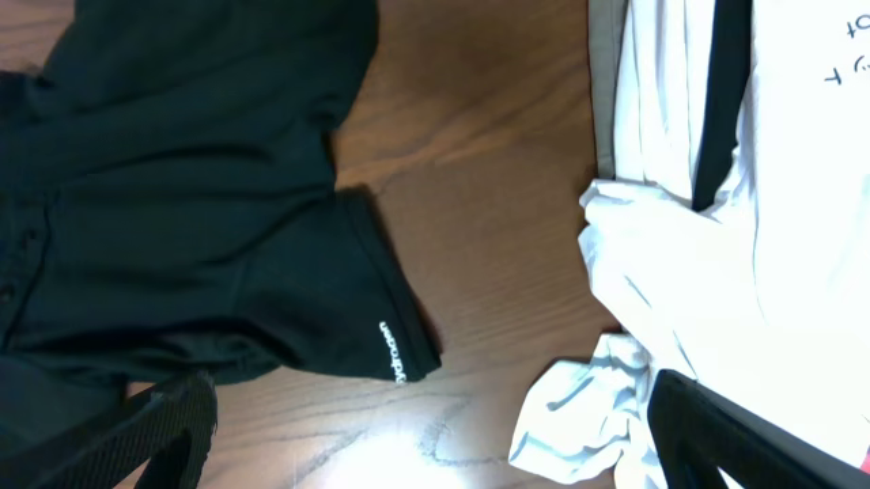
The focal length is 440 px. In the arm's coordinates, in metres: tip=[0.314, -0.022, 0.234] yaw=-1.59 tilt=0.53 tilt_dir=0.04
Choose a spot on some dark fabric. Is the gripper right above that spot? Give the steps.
Dark fabric: at (721, 140)
Going straight down, the gripper lands at: (443, 319)
Gap right in the image: about 0.197 m
Gap up in the image: about 0.129 m
Image right, in the arm's axes = (cos(yaw), sin(yaw)) = (cos(-1.59), sin(-1.59)) = (-0.019, -1.000)
Image up, in the arm's axes = (-sin(yaw), cos(yaw)) = (1.000, -0.019)
Move = gap right * image right + gap up * image up = 0.197 * (-0.019, -1.000) + 0.129 * (1.000, -0.019) = (0.125, -0.199) m
Goal = tip + move = (0.314, -0.022) + (0.125, -0.199) = (0.439, -0.221) m
Distance to move = sqrt(0.125^2 + (-0.199)^2) = 0.235 m
Lined up (within 0.02 m)? 0.235 >= 0.02, so no
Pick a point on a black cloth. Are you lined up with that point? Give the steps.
Black cloth: at (195, 260)
Going straight down, the gripper lands at: (443, 319)
Gap right in the image: about -0.197 m
Gap up in the image: about 0.044 m
Image right, in the arm's axes = (cos(yaw), sin(yaw)) = (cos(-1.59), sin(-1.59)) = (-0.019, -1.000)
Image up, in the arm's axes = (-sin(yaw), cos(yaw)) = (1.000, -0.019)
Move = gap right * image right + gap up * image up = -0.197 * (-0.019, -1.000) + 0.044 * (1.000, -0.019) = (0.048, 0.196) m
Goal = tip + move = (0.314, -0.022) + (0.048, 0.196) = (0.362, 0.174) m
Distance to move = sqrt(0.048^2 + 0.196^2) = 0.202 m
Lined up (within 0.02 m)? 0.202 >= 0.02, so no
